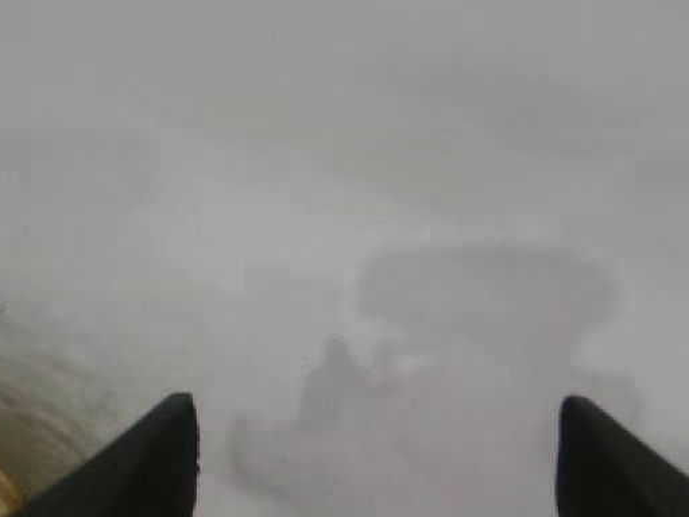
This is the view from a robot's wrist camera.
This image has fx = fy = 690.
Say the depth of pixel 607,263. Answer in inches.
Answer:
10.4in
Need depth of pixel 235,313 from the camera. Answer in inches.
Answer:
11.3in
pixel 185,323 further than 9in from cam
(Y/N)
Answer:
Y
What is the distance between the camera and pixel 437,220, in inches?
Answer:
11.0in
